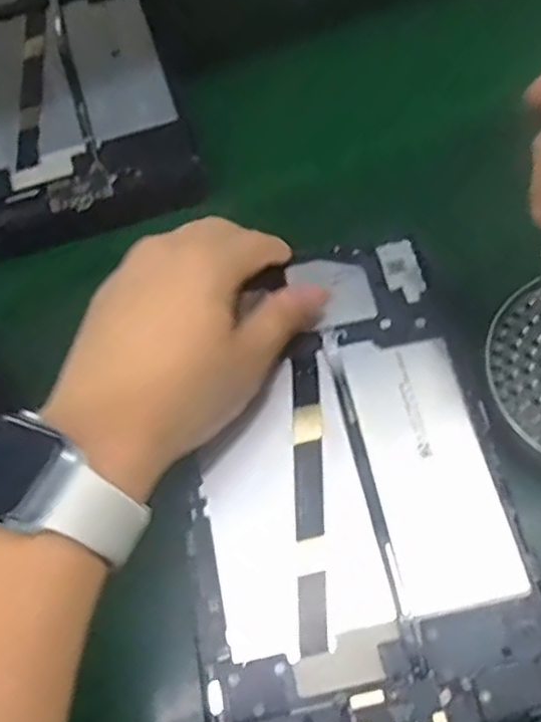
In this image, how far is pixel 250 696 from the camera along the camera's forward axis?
11.31 inches

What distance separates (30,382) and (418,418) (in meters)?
0.201

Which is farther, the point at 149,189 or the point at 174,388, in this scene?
the point at 149,189

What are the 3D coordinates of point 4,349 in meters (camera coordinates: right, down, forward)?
(-0.143, -0.006, 0.377)

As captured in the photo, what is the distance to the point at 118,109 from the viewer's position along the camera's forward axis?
1.459 feet

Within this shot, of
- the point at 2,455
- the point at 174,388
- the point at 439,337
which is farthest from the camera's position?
the point at 439,337

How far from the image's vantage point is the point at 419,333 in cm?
36.1

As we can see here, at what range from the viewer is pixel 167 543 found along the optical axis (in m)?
0.336

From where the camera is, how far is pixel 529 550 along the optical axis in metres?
0.315

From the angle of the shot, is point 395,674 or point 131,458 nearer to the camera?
point 131,458

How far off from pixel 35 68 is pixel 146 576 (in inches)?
13.26

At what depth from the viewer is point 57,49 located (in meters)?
0.474

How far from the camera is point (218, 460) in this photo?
34.1 cm

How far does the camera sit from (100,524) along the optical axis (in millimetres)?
248

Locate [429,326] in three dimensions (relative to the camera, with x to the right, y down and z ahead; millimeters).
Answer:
(82, -17, 363)

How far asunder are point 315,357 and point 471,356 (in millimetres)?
81

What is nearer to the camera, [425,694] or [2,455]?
[2,455]

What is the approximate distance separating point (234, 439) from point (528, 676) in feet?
0.546

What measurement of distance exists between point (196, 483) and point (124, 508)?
0.270 ft

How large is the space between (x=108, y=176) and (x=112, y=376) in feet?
0.646

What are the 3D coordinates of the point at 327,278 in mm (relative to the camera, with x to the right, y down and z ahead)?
(31, -44, 383)

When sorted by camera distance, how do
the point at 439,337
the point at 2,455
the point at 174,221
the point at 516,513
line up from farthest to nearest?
the point at 174,221 → the point at 439,337 → the point at 516,513 → the point at 2,455

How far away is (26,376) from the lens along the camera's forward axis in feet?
1.217
